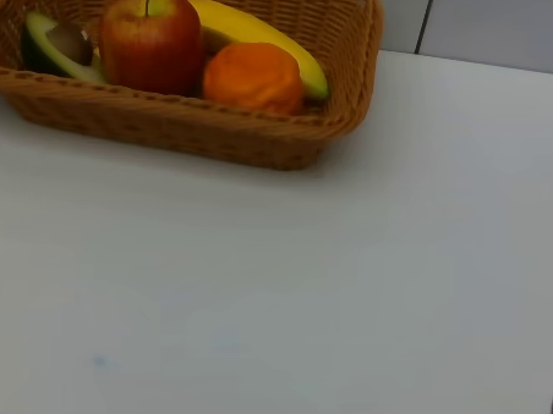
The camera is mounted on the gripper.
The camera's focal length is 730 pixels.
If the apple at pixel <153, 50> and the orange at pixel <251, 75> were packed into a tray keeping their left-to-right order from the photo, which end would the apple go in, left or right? left
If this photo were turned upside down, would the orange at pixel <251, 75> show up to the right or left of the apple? left
